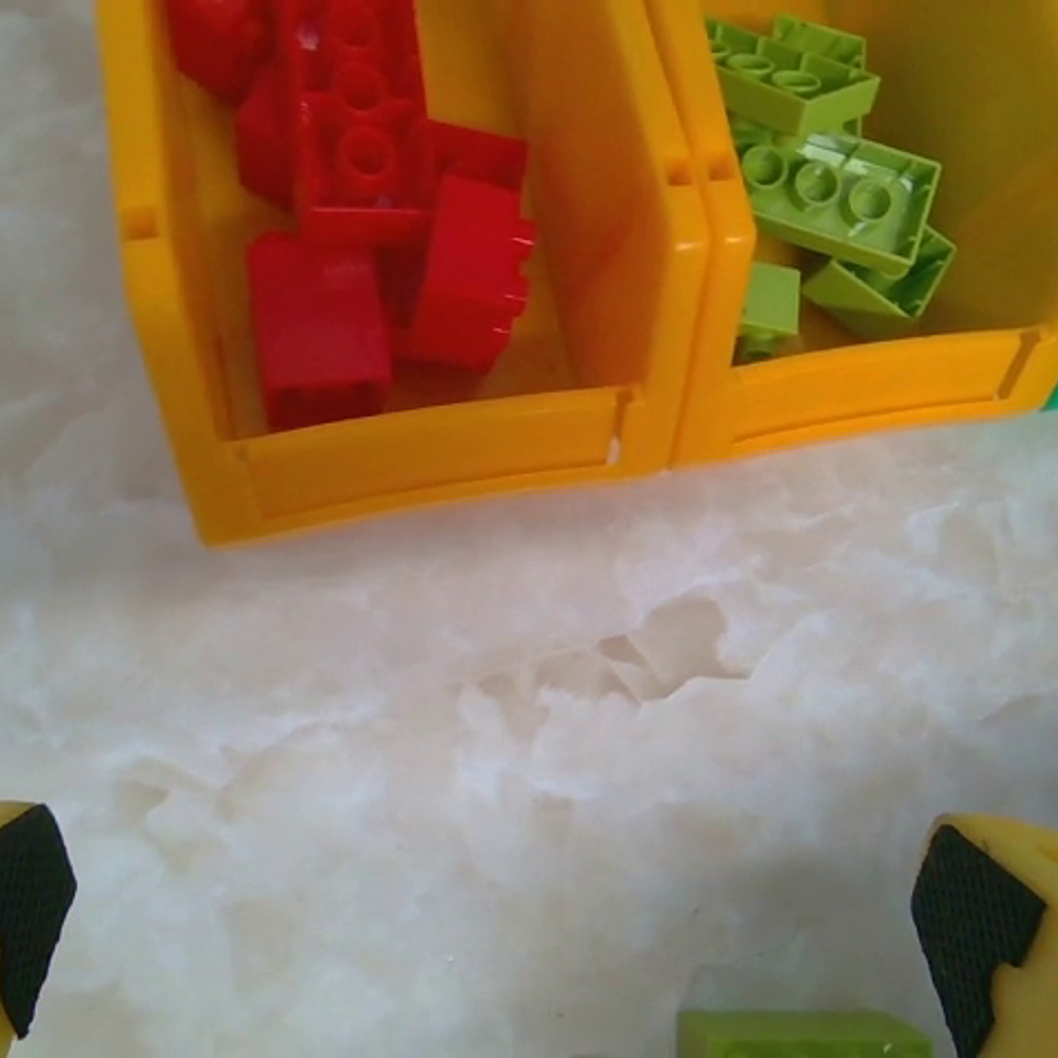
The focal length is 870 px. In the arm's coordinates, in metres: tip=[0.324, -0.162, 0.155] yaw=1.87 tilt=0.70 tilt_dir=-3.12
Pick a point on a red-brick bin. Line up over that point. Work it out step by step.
Red-brick bin: pixel (428, 450)
Going straight down, the gripper lands at: (368, 775)
Error right in the picture ~ 0.008 m
Error up in the picture ~ 0.077 m
Picture right, in the arm's axes = (cos(yaw), sin(yaw)) = (cos(1.87), sin(1.87)) = (-0.295, 0.956)
Picture up, in the arm's axes = (-sin(yaw), cos(yaw)) = (-0.956, -0.295)
Move = error right * picture right + error up * picture up = 0.008 * (-0.295, 0.956) + 0.077 * (-0.956, -0.295) = (-0.076, -0.015) m
New position = tip + move = (0.324, -0.162) + (-0.076, -0.015) = (0.248, -0.177) m
Length of the move = sqrt((-0.076)**2 + (-0.015)**2) = 0.077 m
Lined up before moving (within 0.02 m)? 0.077 >= 0.02, so no
